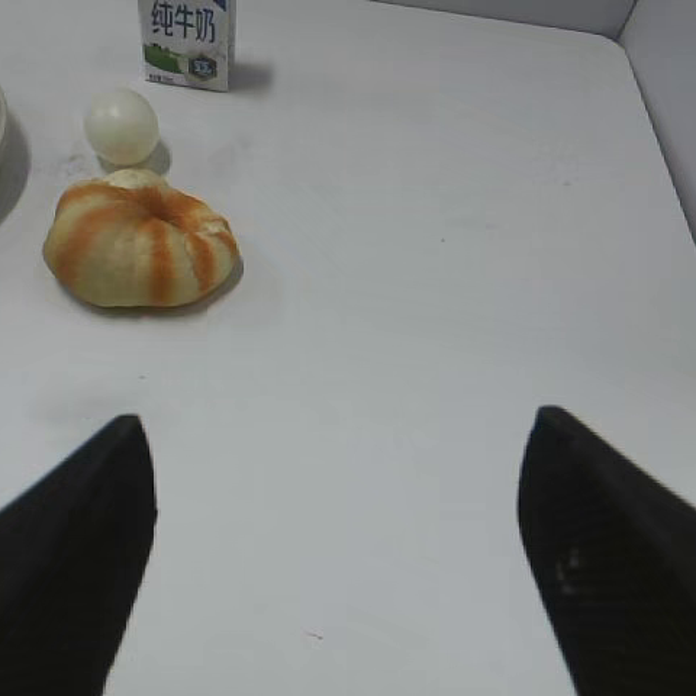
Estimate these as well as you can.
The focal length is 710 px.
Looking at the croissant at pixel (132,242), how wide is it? 0.102 meters.
